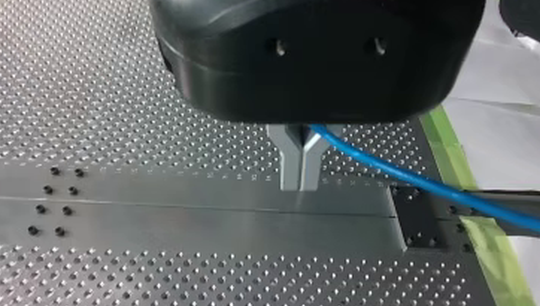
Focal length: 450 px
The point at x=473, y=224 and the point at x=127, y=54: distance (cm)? 59.8 cm.
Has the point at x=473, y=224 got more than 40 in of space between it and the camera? Nope.
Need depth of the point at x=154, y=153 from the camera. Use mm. 627 mm.
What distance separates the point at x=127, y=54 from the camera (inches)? 30.3 in.
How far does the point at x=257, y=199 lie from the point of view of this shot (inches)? 23.4 in.
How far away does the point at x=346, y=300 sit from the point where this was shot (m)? 0.513 m.
